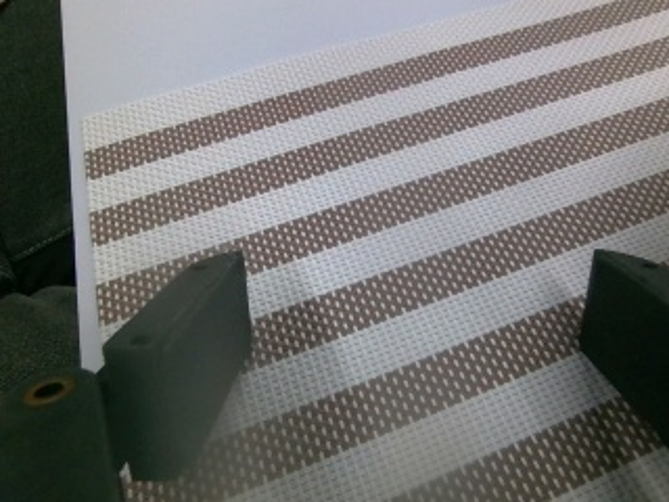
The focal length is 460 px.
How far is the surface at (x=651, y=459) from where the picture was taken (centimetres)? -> ~8.7 centimetres
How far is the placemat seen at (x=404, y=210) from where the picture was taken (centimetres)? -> ~12.0 centimetres
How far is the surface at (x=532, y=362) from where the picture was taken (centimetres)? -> ~9.8 centimetres
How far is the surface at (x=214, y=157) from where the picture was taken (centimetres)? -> ~13.5 centimetres
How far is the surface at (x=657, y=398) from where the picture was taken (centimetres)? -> ~6.7 centimetres
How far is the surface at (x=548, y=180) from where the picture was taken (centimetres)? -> ~12.0 centimetres
